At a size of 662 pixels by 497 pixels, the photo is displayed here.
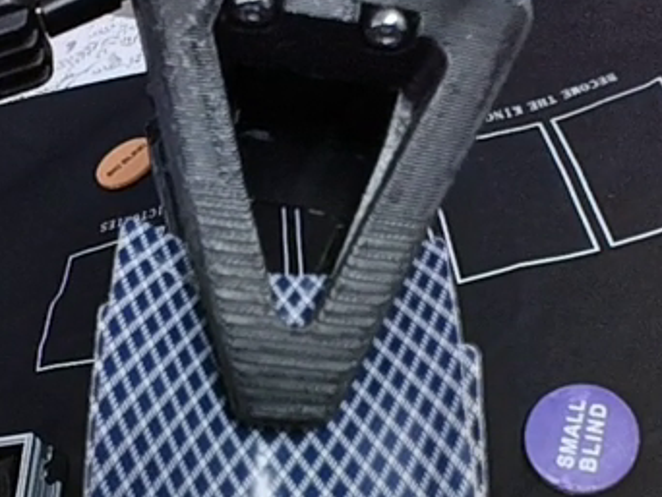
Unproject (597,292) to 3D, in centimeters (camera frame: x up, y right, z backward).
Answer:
(-1.8, 12.0, -28.1)

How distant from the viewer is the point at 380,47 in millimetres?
103

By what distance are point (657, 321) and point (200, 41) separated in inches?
9.46

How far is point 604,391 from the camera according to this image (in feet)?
0.82

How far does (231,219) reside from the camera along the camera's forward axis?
0.290 feet

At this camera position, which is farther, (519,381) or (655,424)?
(519,381)

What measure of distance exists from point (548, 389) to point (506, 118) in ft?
0.57

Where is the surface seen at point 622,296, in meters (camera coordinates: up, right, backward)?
(-0.019, 0.130, -0.274)

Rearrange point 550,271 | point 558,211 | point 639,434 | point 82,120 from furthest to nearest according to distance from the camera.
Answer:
point 82,120 > point 558,211 > point 550,271 > point 639,434

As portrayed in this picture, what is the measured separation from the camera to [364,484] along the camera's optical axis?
7.7 centimetres

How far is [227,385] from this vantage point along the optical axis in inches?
3.21

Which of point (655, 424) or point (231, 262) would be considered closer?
point (231, 262)

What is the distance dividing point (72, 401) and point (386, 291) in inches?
11.21

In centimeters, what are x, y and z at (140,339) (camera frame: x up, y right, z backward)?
(-1.2, -2.5, -8.3)

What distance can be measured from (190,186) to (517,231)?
0.25 metres

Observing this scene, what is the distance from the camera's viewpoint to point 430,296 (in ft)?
0.30

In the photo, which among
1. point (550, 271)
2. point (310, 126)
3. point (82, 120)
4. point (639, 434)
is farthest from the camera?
point (82, 120)

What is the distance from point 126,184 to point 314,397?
38.2 cm

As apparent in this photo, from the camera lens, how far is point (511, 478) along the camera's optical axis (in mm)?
239

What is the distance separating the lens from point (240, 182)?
90mm

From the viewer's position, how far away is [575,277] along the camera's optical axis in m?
0.29

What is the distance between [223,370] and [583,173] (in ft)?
0.95
